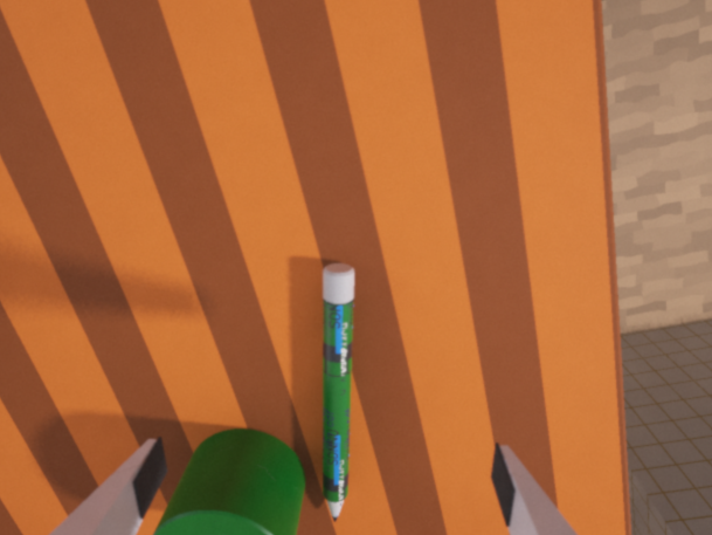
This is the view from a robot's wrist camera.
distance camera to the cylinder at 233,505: 0.181 m
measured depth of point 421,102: 0.163 m
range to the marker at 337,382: 0.194 m
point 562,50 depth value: 0.155 m
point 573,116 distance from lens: 0.163 m
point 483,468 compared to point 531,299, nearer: Point 531,299
